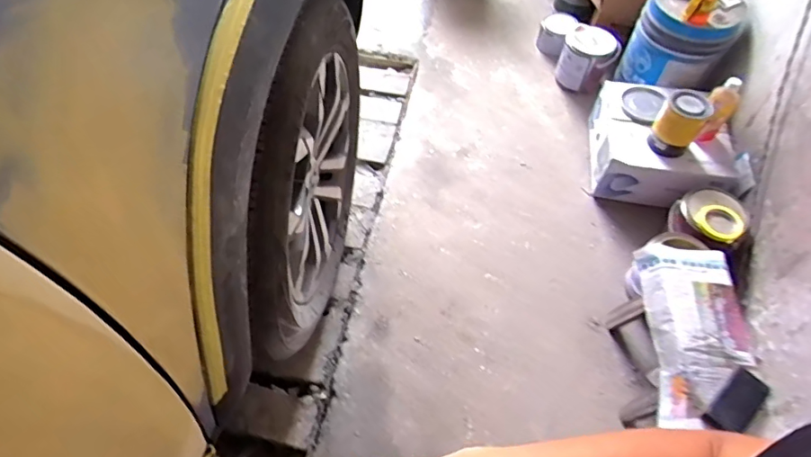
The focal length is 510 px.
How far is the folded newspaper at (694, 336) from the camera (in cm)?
102.1
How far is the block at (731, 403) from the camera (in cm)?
91.0
